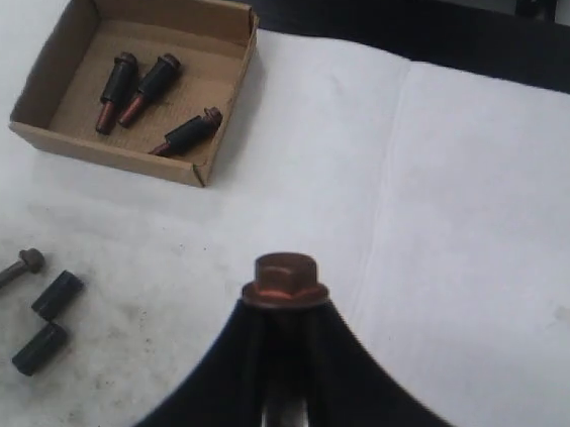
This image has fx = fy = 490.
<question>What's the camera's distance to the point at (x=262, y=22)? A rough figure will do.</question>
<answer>0.45 m.</answer>
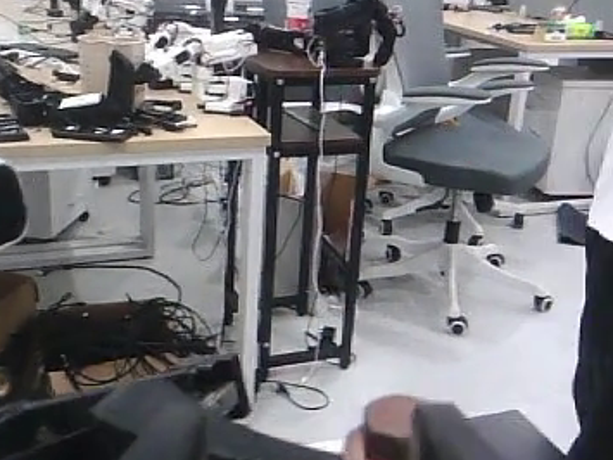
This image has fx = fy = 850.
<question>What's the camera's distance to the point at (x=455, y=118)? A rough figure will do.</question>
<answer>2.94 m.</answer>
